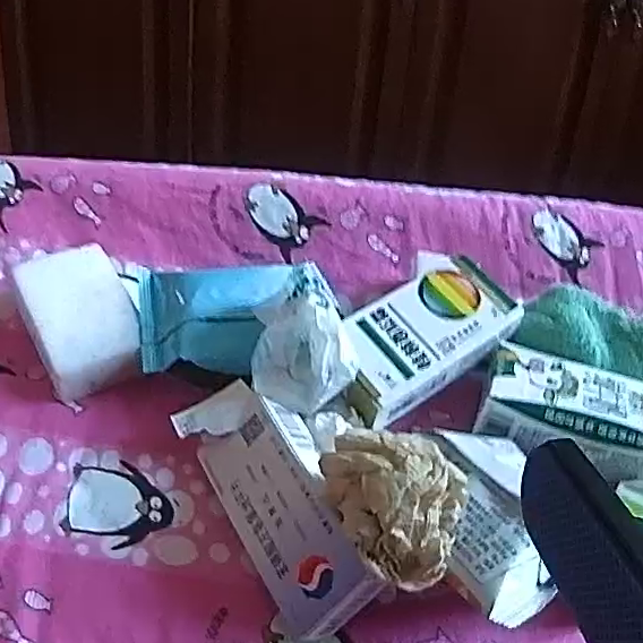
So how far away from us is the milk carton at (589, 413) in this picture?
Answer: 12.3in
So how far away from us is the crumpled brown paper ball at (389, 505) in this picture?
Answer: 9.1in
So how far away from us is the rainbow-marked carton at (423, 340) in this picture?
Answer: 13.4in
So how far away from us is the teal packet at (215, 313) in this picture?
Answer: 14.3in
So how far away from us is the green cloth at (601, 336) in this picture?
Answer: 13.8in
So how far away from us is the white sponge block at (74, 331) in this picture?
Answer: 14.4in
